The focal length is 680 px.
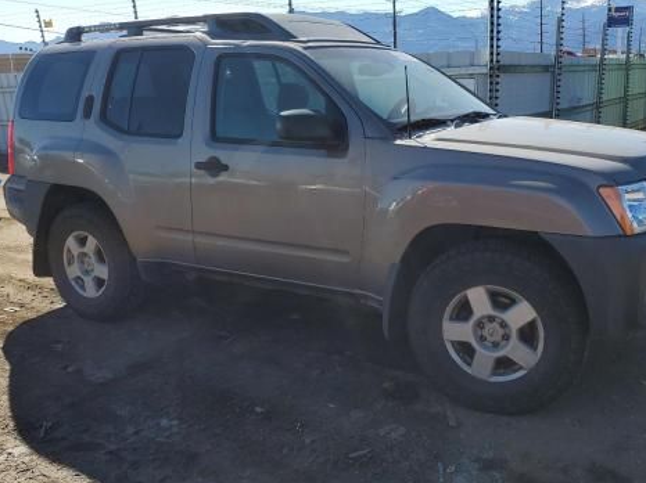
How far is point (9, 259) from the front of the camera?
23.1ft

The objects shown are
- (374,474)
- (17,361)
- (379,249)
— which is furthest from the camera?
(17,361)

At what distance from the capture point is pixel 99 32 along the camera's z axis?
522 centimetres

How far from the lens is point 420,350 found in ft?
11.8

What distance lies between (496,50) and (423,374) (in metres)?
5.45

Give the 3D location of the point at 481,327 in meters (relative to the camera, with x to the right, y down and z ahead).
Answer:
(0.80, 0.43, 3.44)

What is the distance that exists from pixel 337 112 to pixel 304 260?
869 millimetres

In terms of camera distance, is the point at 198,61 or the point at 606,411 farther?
the point at 198,61

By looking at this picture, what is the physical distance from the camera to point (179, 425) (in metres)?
3.54

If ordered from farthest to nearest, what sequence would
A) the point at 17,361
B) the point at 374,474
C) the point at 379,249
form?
1. the point at 17,361
2. the point at 379,249
3. the point at 374,474

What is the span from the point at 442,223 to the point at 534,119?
55.7 inches

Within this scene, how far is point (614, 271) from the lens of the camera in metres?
3.03

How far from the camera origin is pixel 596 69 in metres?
14.0

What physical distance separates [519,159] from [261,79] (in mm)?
1663

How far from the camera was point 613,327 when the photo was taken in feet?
10.2

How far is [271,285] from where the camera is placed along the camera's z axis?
4171mm

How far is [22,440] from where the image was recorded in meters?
3.49

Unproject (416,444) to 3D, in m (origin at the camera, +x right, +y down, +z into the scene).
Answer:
(0.44, 0.96, 3.23)

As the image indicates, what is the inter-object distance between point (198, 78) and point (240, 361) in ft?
5.82

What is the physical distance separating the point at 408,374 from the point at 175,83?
2.33 m

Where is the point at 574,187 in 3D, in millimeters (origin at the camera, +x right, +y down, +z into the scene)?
(1144, -246, 3053)

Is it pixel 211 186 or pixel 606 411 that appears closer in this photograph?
pixel 606 411
